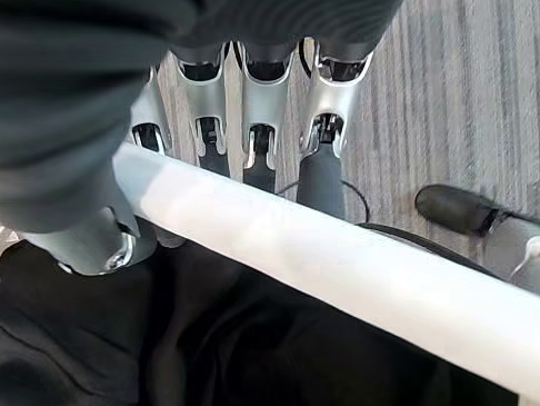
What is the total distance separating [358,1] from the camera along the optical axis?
0.075 metres

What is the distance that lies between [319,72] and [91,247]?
0.090m

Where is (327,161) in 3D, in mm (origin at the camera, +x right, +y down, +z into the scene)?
(20, -15, 132)

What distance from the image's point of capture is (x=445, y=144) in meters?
0.651

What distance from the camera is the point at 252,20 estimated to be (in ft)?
0.226

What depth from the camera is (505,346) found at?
0.071m

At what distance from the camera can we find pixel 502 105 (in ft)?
2.056

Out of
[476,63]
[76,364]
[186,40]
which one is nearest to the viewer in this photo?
[186,40]

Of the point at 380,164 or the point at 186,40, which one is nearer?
the point at 186,40

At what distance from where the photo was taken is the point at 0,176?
0.180 feet

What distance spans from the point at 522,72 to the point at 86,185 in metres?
0.727

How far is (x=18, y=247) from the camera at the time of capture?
0.468 ft

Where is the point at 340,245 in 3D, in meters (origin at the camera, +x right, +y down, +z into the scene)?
(0.015, 0.009, 0.079)

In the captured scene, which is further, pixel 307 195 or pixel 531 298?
pixel 307 195

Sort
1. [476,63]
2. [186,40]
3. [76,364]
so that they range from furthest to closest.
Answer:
[476,63]
[76,364]
[186,40]

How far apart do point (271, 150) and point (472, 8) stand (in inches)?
25.26

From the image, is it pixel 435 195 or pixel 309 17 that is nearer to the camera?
pixel 309 17

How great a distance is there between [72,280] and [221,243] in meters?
0.089

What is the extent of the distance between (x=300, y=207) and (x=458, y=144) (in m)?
0.650

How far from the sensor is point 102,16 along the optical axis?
0.046 m

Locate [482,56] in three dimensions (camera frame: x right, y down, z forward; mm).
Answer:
(338, -233, 625)

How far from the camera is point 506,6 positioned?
24.03 inches

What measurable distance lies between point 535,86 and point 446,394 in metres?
0.644
